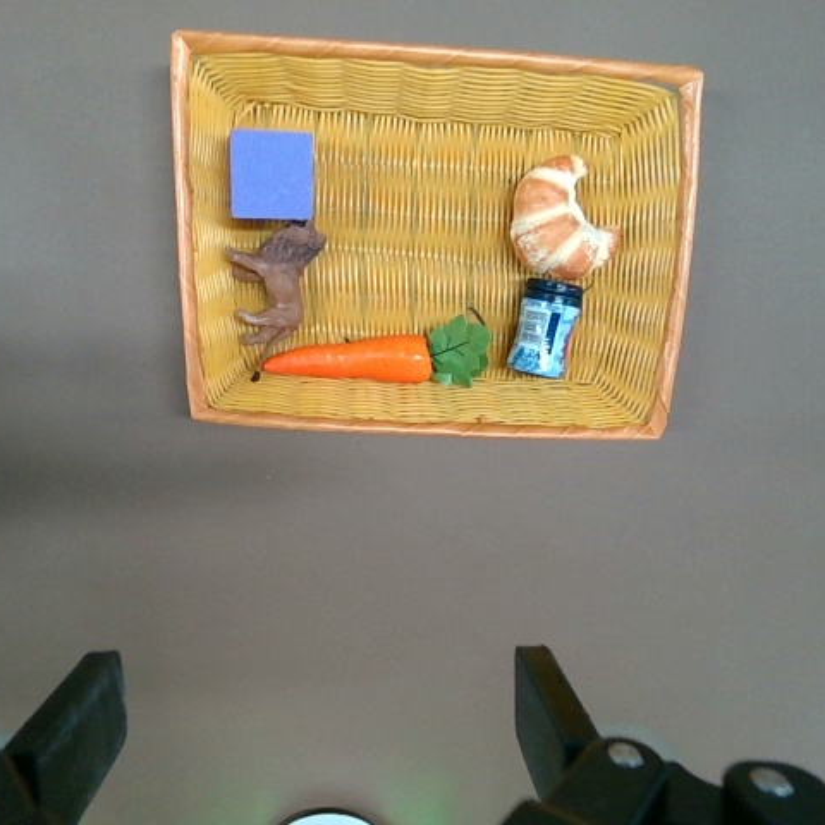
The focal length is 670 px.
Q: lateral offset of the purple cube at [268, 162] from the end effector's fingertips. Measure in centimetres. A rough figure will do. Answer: Maybe 6 centimetres left.
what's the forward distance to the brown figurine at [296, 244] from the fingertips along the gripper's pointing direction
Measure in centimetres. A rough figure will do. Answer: I'd say 39 centimetres.
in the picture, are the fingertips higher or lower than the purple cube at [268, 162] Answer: The fingertips are lower in the picture.
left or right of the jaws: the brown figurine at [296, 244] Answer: Pretty sure it's left.
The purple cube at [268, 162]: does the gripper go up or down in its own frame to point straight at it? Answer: Go up.
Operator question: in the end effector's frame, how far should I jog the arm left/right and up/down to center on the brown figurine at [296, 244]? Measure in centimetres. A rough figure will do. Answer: Go 4 centimetres left and 15 centimetres up.
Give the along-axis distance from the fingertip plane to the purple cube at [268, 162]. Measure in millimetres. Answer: It's 345 millimetres.
